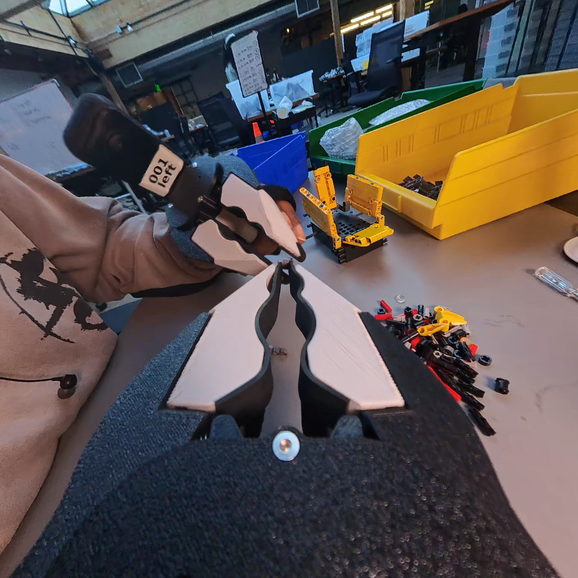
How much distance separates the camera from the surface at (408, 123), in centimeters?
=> 39 cm
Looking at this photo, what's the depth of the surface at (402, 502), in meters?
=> 0.04 m
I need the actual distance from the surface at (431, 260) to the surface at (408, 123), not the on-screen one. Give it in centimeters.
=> 26 cm
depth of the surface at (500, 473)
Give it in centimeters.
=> 13 cm
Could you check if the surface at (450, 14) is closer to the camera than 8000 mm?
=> Yes
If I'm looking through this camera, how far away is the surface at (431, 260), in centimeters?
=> 28 cm
